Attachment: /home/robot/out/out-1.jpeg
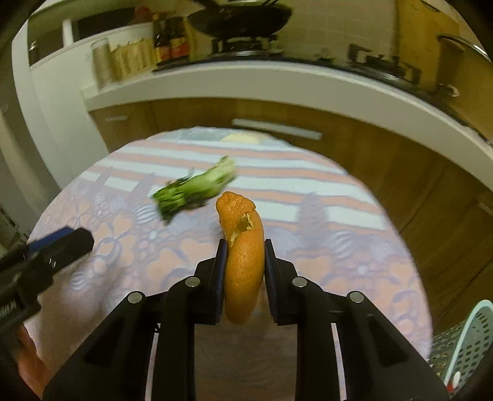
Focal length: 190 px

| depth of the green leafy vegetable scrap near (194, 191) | 18.2 cm |
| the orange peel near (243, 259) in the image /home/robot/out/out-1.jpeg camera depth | 9.0 cm |
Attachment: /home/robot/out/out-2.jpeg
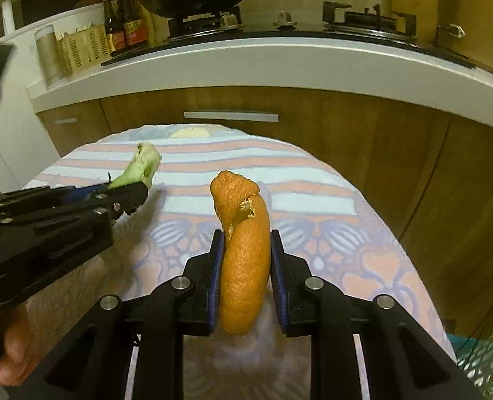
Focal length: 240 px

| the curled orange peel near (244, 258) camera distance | 9.1 cm |
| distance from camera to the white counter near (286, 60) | 22.4 cm |
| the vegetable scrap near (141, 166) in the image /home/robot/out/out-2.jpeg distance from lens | 17.3 cm |
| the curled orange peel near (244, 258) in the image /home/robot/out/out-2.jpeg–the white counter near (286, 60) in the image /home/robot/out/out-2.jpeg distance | 22.5 cm |
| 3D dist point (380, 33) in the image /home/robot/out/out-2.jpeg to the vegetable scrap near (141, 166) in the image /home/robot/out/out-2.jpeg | 46.0 cm |
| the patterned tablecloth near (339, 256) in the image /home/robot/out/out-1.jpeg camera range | 14.3 cm |
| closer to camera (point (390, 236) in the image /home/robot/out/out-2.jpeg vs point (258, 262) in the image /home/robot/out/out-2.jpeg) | point (258, 262) in the image /home/robot/out/out-2.jpeg |
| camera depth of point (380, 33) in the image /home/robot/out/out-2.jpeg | 30.8 cm |
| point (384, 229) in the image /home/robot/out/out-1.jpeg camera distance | 15.7 cm |
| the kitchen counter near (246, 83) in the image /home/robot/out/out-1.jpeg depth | 23.8 cm |
